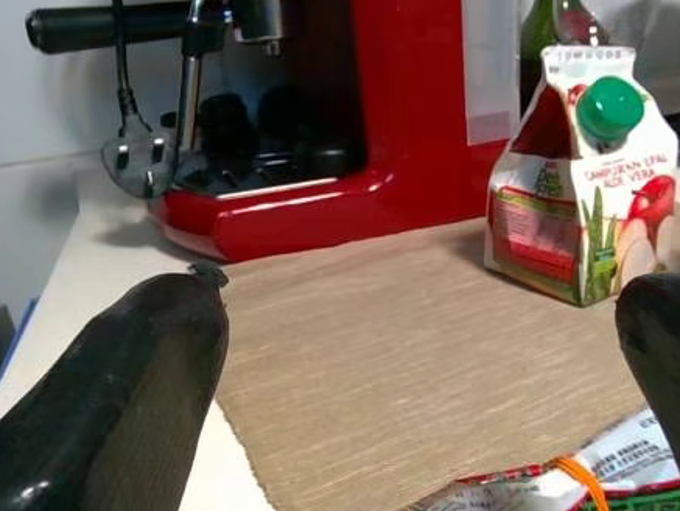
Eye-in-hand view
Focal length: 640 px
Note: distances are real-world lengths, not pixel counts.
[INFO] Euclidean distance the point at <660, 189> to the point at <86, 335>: 28.2 cm.
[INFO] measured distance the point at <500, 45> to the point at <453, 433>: 28.3 cm.
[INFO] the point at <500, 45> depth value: 40.6 cm.
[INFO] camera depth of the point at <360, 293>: 32.7 cm.
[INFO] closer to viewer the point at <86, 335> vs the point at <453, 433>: The point at <86, 335>.
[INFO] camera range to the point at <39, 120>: 54.5 cm.
